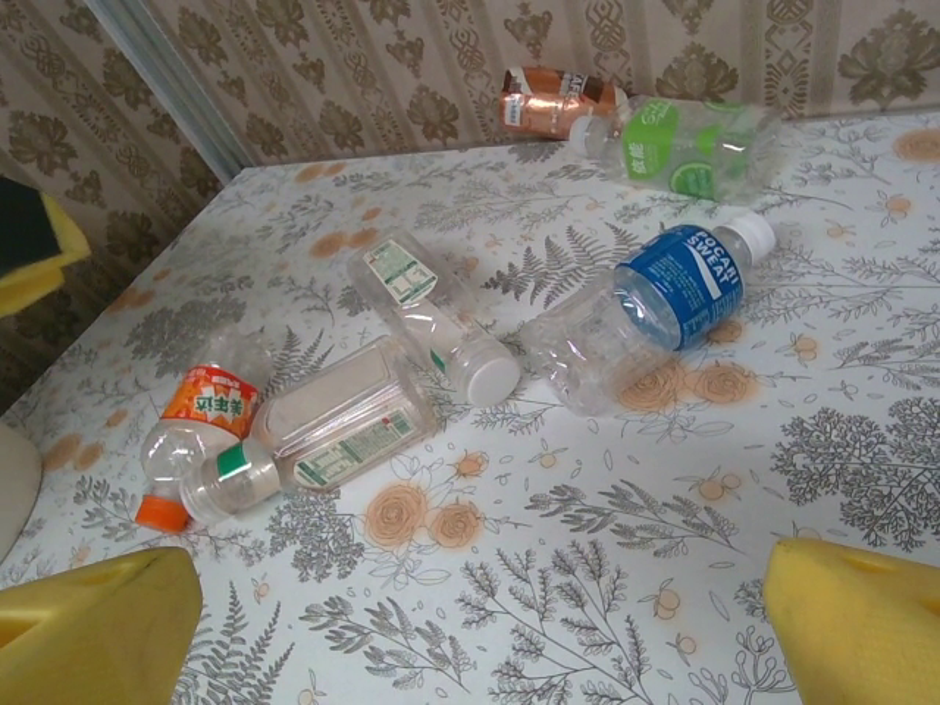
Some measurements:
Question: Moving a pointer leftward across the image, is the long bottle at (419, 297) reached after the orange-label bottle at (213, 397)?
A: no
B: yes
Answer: A

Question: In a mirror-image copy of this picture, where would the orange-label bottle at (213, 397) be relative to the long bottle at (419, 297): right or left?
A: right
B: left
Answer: A

